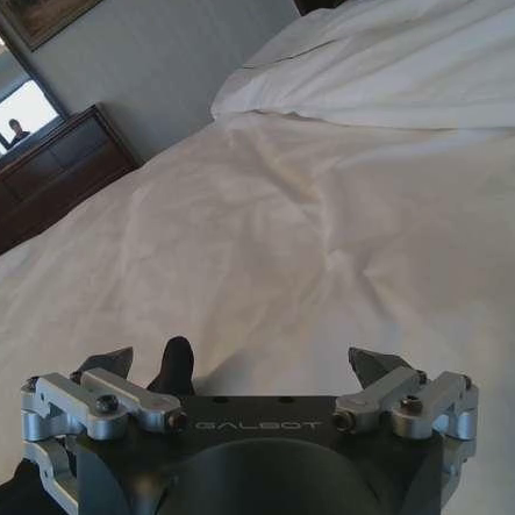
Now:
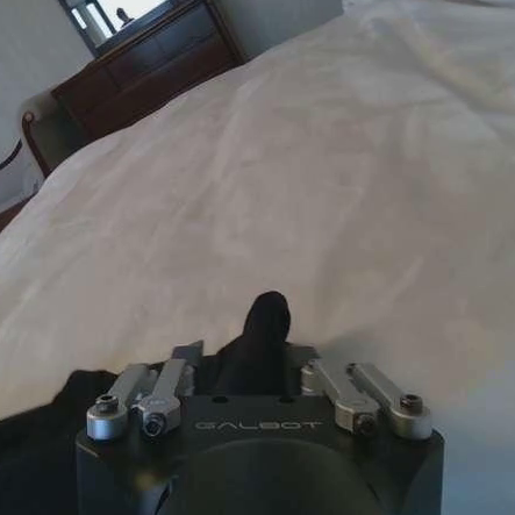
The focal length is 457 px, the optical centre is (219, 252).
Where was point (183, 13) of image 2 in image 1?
[74, 127]
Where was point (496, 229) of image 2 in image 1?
[306, 280]
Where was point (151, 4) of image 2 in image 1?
[42, 121]
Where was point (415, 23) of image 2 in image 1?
[260, 135]
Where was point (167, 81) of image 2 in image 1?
[67, 188]
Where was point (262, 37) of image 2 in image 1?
[152, 142]
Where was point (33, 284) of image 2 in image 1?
out of view
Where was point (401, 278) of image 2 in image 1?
[253, 323]
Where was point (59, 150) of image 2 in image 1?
out of view
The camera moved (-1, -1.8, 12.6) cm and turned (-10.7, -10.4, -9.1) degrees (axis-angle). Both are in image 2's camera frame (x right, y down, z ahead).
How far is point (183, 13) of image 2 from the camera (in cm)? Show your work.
Same point in image 1: (74, 127)
Lens distortion: small
Corrected for the turn = (74, 127) rotated by (10.7, 10.4, 9.1) degrees = (183, 20)
Shift in y = 20 − 13 = 7 px, too small to triangulate
Depth by eye ≈ 261.5 cm
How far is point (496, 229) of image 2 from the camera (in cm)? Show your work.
Same point in image 1: (306, 280)
Lens distortion: small
Corrected for the turn = (306, 280) rotated by (10.7, 10.4, 9.1) degrees = (397, 215)
Shift in x = 397 − 496 = -99 px
Pixels from centre = 397 − 219 = 178 px
Depth = (focal length × move right − pixels from centre × move ahead) / shift = (457 × (-1) − 178 × 12.6) / (-99) = (-457 − 2242.8) / (-99) = -2699.8 / (-99) = 27.3 cm
